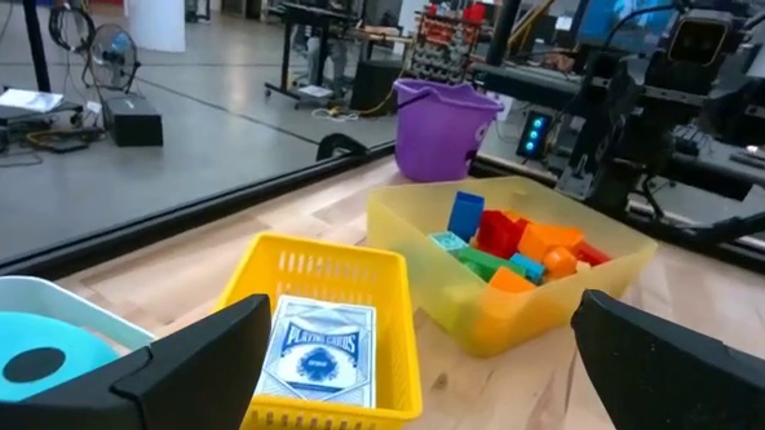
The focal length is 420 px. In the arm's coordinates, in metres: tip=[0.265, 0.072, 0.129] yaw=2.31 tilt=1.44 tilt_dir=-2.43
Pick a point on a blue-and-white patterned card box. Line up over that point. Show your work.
Blue-and-white patterned card box: pixel (317, 355)
Where the gripper would land: below the picture
Gap right in the picture: about -0.029 m
Gap up in the picture: about 0.091 m
Picture right, in the arm's axes = (cos(yaw), sin(yaw)) = (cos(2.31), sin(2.31)) = (-0.674, 0.739)
Picture up, in the arm's axes = (-sin(yaw), cos(yaw)) = (-0.739, -0.674)
Move = gap right * picture right + gap up * picture up = -0.029 * (-0.674, 0.739) + 0.091 * (-0.739, -0.674) = (-0.048, -0.083) m
Target = tip + move = (0.265, 0.072) + (-0.048, -0.083) = (0.217, -0.011) m
Distance to move = sqrt((-0.048)^2 + (-0.083)^2) = 0.096 m
Lined up before the move (within 0.02 m)? 0.096 >= 0.02, so no
